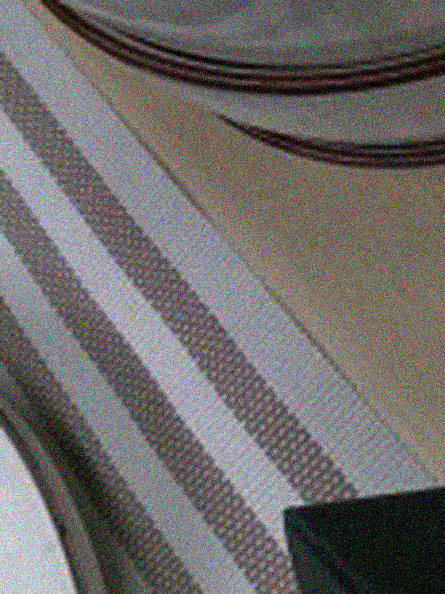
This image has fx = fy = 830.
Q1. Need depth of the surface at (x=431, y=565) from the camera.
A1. 78 millimeters

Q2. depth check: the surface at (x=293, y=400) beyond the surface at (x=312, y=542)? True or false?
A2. true

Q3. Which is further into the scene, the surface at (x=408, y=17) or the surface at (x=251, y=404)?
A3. the surface at (x=251, y=404)

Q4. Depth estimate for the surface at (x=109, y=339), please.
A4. 221 millimeters

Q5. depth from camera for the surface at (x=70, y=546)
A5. 184 millimeters

